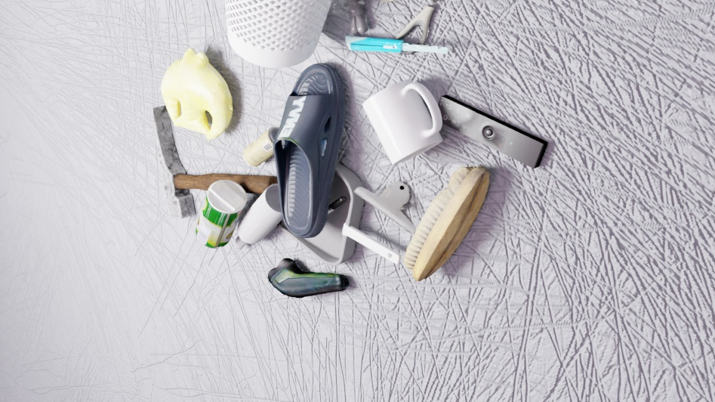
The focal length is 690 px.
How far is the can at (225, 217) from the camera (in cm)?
119.2
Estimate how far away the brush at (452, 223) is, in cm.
91.6
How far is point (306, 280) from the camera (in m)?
1.111
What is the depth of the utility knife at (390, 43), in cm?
92.5
